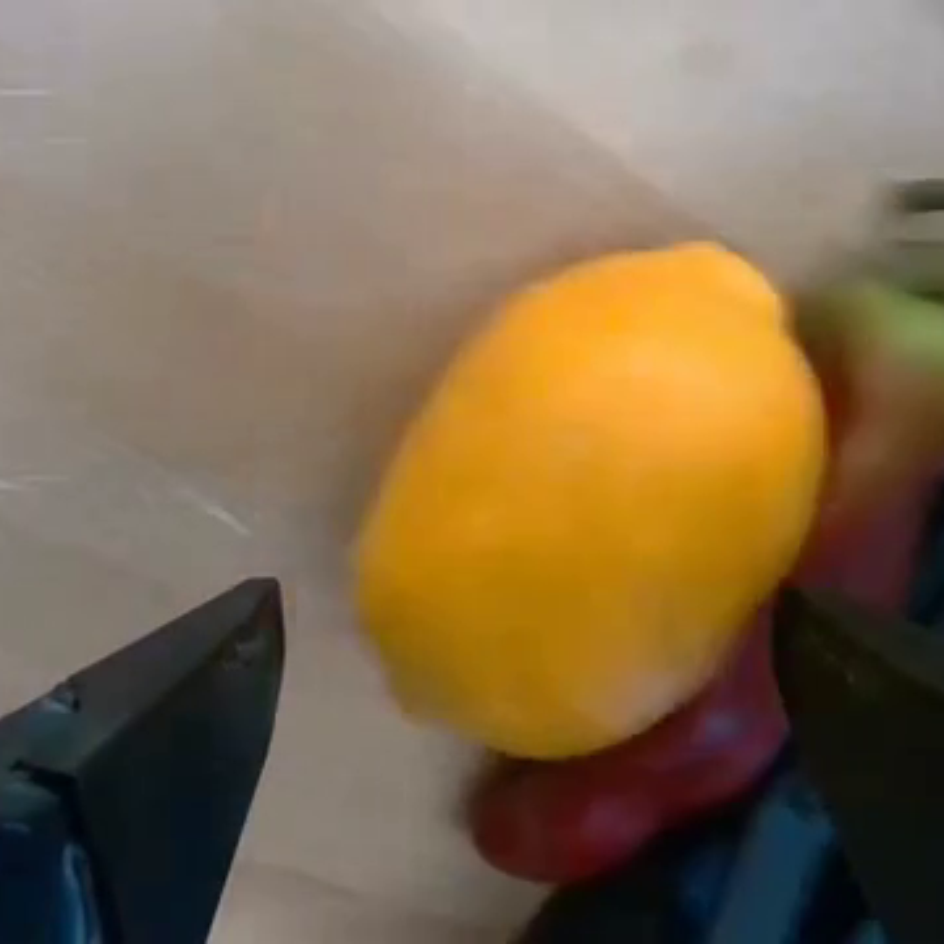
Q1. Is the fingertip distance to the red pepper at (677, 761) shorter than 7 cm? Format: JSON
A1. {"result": true}

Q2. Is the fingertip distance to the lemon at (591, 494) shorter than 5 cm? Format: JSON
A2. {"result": true}

